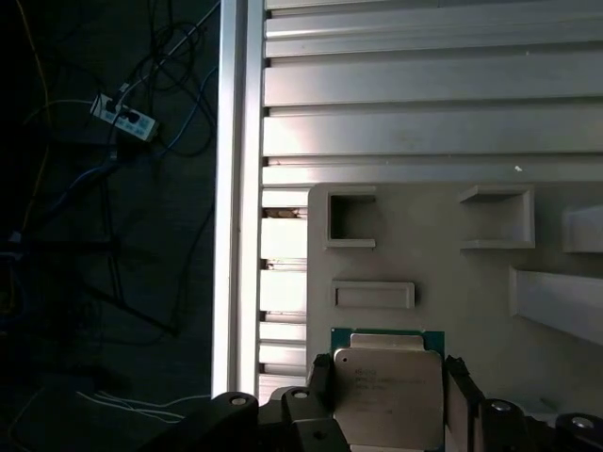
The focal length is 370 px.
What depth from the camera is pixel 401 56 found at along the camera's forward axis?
28.1cm

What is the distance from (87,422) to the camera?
1177mm

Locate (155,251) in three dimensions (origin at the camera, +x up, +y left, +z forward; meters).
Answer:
(-0.059, 0.451, 1.169)

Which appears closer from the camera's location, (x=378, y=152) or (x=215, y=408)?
(x=215, y=408)

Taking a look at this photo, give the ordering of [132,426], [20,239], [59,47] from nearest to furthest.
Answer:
[20,239], [132,426], [59,47]

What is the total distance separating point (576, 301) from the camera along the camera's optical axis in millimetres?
180

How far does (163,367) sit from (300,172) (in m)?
1.064

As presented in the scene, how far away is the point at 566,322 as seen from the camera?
189 mm

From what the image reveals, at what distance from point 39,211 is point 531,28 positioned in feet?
4.600

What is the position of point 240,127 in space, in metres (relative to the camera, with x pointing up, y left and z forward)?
(0.084, 0.047, 0.297)

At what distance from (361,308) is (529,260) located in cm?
11.9

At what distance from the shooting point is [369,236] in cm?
27.0

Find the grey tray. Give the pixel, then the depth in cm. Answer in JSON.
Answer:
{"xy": [424, 283], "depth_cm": 26.3}

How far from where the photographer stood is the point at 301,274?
0.931 ft

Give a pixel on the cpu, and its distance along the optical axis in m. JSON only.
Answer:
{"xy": [388, 400], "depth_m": 0.145}

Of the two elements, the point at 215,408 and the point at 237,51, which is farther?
the point at 237,51

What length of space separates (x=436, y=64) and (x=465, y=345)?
0.672 ft

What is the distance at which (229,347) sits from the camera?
0.286 metres

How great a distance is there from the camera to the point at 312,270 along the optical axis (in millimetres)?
275
